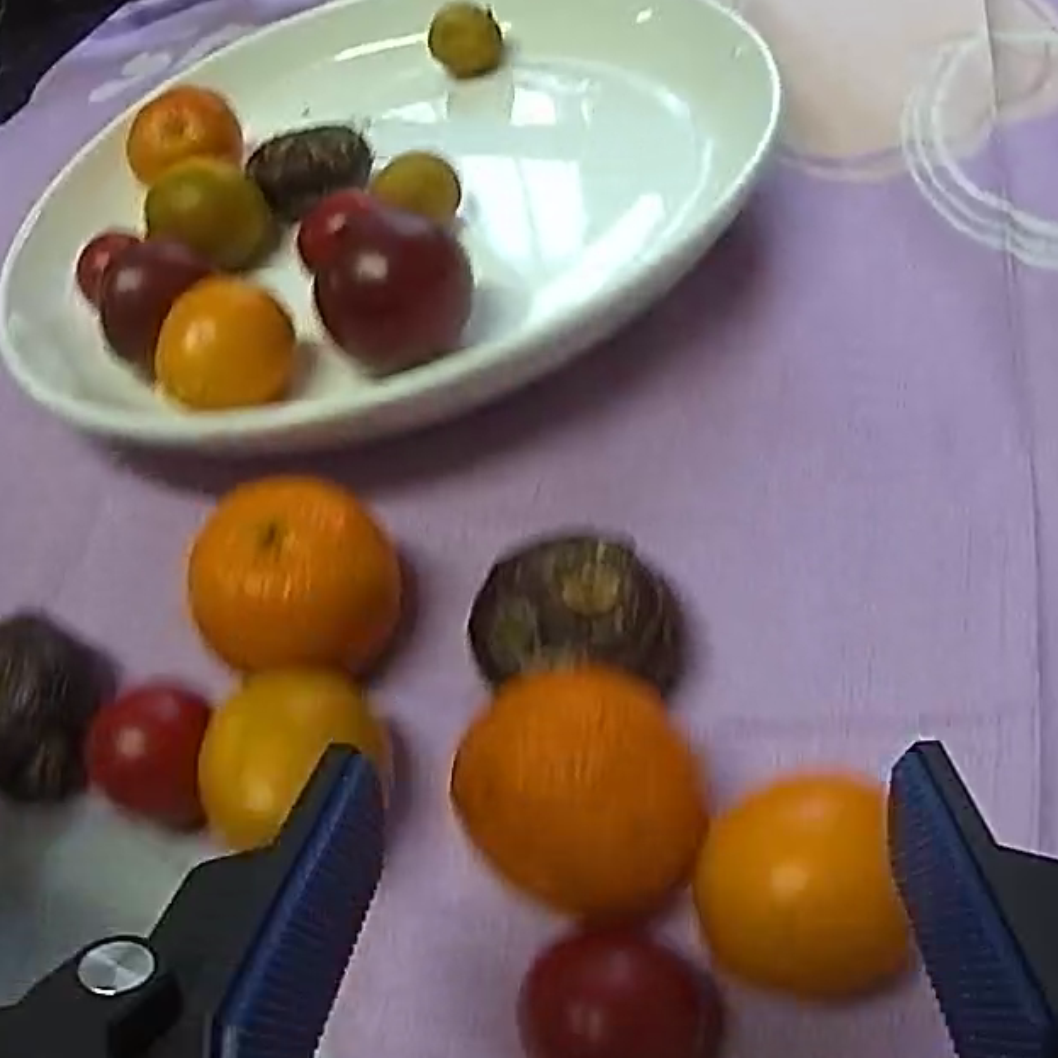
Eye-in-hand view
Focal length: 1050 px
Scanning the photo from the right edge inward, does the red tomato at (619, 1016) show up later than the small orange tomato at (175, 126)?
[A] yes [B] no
[B]

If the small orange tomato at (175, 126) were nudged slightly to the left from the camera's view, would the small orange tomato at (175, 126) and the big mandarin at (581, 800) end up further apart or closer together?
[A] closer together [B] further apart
[B]

